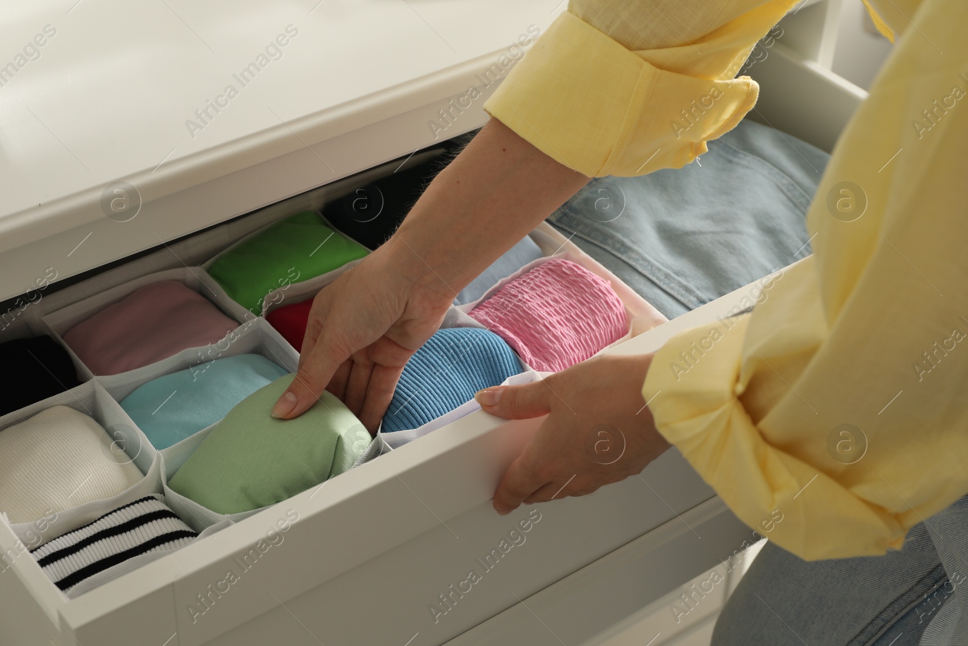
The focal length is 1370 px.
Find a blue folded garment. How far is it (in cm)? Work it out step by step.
Position in the image: (196, 397)
Edge pixels: (135, 422), (274, 364)
Apparent size = √((274 − 135)² + (422 − 364)²) = 151 px
True size ≈ 8.5 cm
Depth = focal length × true size ÷ apparent size = 1370 × 8.5 ÷ 151 = 77.1 cm
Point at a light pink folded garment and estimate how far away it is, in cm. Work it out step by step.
Position in the image: (147, 327)
Edge pixels: (72, 349), (221, 312)
Apparent size = √((221 − 72)² + (349 − 312)²) = 154 px
True size ≈ 9.0 cm
Depth = focal length × true size ÷ apparent size = 1370 × 9.0 ÷ 154 = 80.1 cm
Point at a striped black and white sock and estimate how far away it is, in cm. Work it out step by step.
Position in the image: (112, 540)
Edge pixels: (41, 566), (178, 517)
Apparent size = √((178 − 41)² + (566 − 517)²) = 145 px
True size ≈ 7.2 cm
Depth = focal length × true size ÷ apparent size = 1370 × 7.2 ÷ 145 = 68.0 cm
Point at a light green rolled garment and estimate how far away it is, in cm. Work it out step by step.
Position in the image: (269, 452)
Edge pixels: (169, 485), (360, 423)
Apparent size = √((360 − 169)² + (485 − 423)²) = 201 px
True size ≈ 10.4 cm
Depth = focal length × true size ÷ apparent size = 1370 × 10.4 ÷ 201 = 70.9 cm
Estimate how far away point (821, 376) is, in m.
0.537
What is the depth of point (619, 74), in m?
0.672
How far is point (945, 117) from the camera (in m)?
0.502
